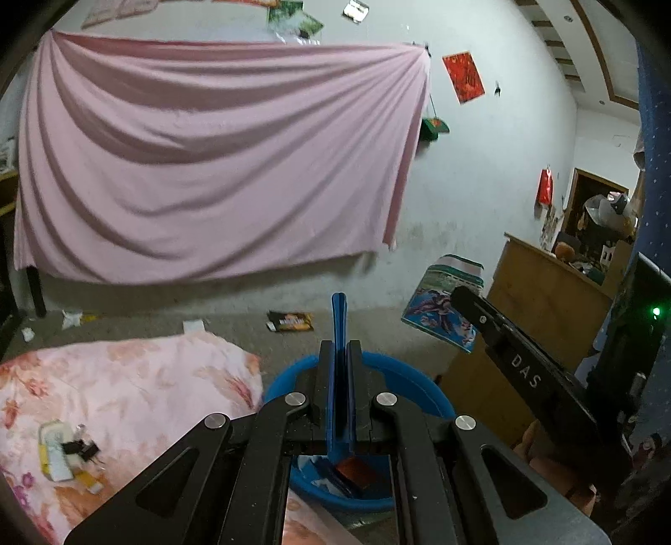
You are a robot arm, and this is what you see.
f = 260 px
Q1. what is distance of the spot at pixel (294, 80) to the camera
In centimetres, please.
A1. around 73.3 cm

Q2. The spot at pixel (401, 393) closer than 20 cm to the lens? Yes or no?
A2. no

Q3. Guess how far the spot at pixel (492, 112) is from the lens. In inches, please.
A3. around 47.9 in

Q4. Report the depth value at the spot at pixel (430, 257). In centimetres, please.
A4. around 152.8 cm

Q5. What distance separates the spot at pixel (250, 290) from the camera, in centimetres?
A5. around 112.6 cm

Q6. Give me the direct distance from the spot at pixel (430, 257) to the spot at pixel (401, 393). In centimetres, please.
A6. around 128.6 cm

